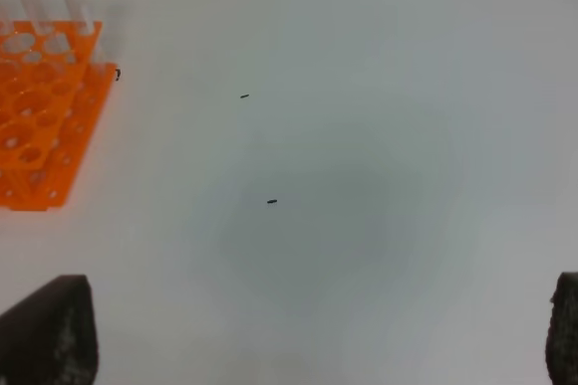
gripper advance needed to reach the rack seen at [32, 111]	0.359 m
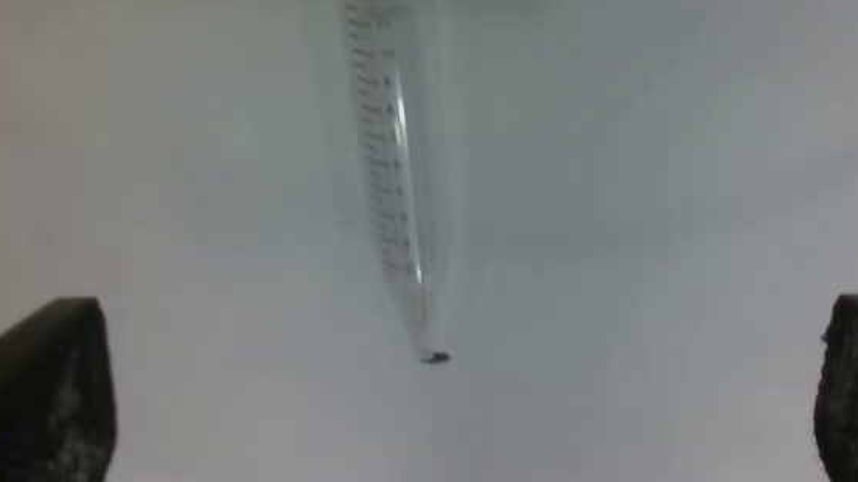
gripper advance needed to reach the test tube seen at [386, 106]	0.108 m
